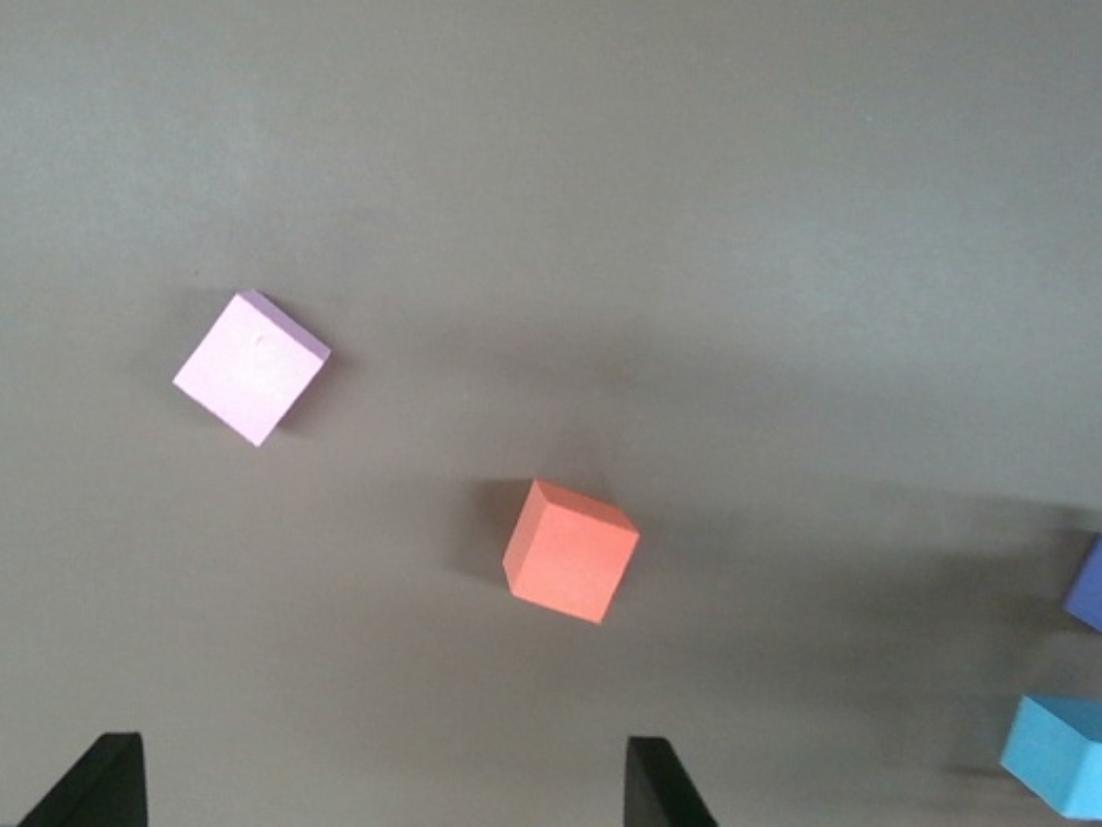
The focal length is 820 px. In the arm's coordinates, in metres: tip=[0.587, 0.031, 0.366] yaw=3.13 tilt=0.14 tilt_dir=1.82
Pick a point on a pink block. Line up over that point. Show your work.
Pink block: pixel (257, 360)
Going straight down, the gripper lands at: (398, 445)
Gap right in the image ≈ -0.077 m
Gap up in the image ≈ 0.061 m
Image right, in the arm's axes = (cos(yaw), sin(yaw)) = (cos(3.13), sin(3.13)) = (-1.000, 0.012)
Image up, in the arm's axes = (-sin(yaw), cos(yaw)) = (-0.012, -1.000)
Move = gap right · image right + gap up · image up = -0.077 · (-1.000, 0.012) + 0.061 · (-0.012, -1.000) = (0.076, -0.062) m
Goal = tip + move = (0.587, 0.031) + (0.076, -0.062) = (0.663, -0.031) m
Length of the move = √(0.076² + (-0.062)²) = 0.098 m
Lined up to begin with (within 0.02 m)? 0.098 ≥ 0.02, so no
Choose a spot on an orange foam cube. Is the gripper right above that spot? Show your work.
Orange foam cube: pixel (570, 546)
Going straight down, the gripper lands at: (398, 445)
Gap right in the image ≈ 0.103 m
Gap up in the image ≈ -0.054 m
Image right, in the arm's axes = (cos(yaw), sin(yaw)) = (cos(3.13), sin(3.13)) = (-1.000, 0.012)
Image up, in the arm's axes = (-sin(yaw), cos(yaw)) = (-0.012, -1.000)
Move = gap right · image right + gap up · image up = 0.103 · (-1.000, 0.012) + (-0.054) · (-0.012, -1.000) = (-0.102, 0.055) m
Goal = tip + move = (0.587, 0.031) + (-0.102, 0.055) = (0.485, 0.086) m
Length of the move = √((-0.102)² + 0.055²) = 0.116 m
Lined up (within 0.02 m)? 0.116 ≥ 0.02, so no
